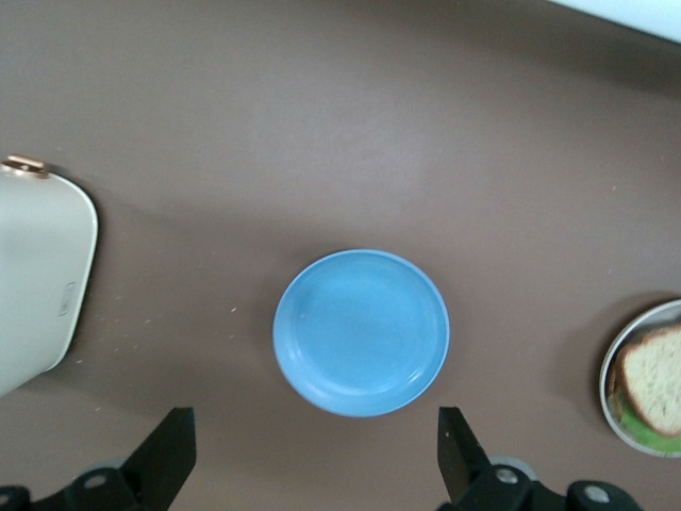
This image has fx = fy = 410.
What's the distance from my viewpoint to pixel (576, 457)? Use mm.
527 mm.
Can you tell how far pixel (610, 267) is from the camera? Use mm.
484 mm.
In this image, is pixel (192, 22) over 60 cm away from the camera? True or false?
False.
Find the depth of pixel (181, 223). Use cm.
46.5 cm.
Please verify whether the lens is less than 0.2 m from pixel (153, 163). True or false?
False.
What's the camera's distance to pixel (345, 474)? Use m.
0.525 m.
